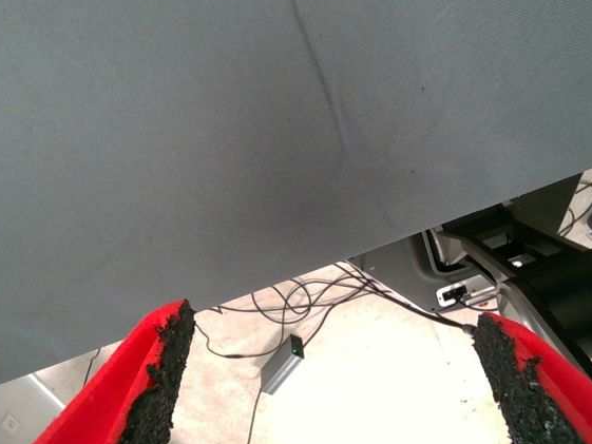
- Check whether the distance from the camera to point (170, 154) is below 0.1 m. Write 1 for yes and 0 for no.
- 0
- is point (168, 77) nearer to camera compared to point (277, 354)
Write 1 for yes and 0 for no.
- 1
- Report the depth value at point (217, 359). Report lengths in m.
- 1.29 m
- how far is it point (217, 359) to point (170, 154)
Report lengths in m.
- 1.18 m
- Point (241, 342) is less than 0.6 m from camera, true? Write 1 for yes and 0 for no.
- 0
